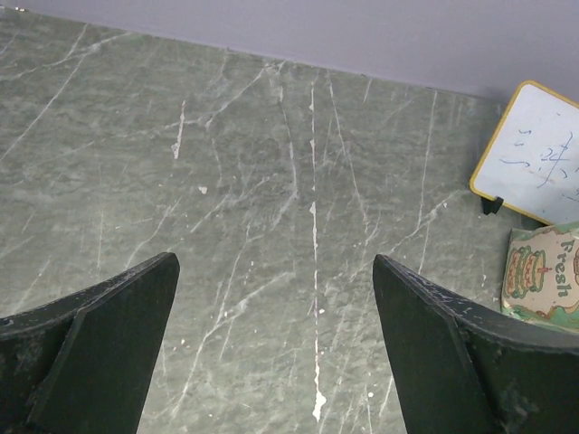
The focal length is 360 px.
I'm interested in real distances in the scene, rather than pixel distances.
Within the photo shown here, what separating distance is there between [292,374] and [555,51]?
0.720 meters

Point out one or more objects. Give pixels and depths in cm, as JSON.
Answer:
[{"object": "paper bag", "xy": [543, 281], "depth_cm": 53.7}]

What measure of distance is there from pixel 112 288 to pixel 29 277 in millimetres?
457

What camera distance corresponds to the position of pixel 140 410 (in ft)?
0.372

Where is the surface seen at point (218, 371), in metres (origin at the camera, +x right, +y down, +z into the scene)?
(-0.095, 0.207, 0.480)

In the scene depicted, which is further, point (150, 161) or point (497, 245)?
point (497, 245)

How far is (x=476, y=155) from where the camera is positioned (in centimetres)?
71.3

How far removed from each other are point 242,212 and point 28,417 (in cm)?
48.5

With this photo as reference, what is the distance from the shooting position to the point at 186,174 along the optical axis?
0.544 meters

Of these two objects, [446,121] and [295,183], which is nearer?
[295,183]

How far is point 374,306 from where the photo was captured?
56.5cm

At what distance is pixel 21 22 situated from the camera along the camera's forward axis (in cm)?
54.2

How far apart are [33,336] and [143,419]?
461 millimetres

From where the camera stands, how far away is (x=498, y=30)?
0.590 m

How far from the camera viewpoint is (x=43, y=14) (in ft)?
1.822

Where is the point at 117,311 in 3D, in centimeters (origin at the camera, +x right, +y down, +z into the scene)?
(-4.7, 2.5, 9.7)

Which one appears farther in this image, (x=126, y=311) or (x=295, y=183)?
(x=295, y=183)

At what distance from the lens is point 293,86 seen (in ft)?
2.106
